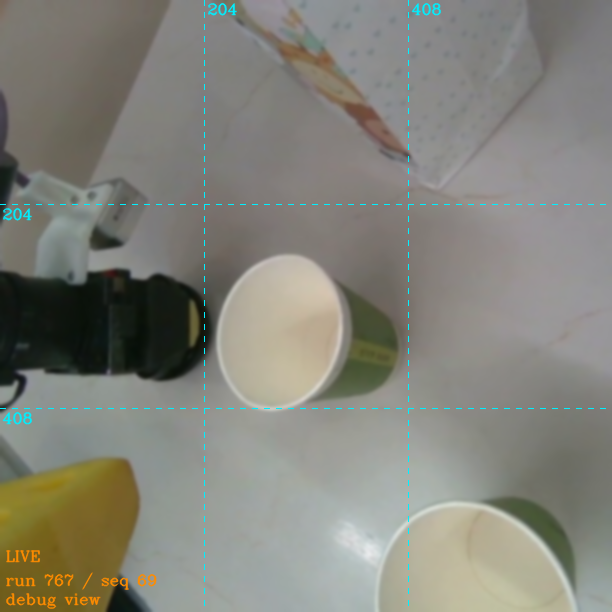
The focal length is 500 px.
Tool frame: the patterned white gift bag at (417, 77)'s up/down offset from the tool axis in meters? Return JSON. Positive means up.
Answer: {"up_m": 0.061}
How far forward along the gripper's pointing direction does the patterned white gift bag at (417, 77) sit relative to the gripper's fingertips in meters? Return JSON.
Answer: {"estimate_m": 0.233}
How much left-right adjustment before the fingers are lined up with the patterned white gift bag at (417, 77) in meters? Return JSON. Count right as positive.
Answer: {"right_m": 0.019}
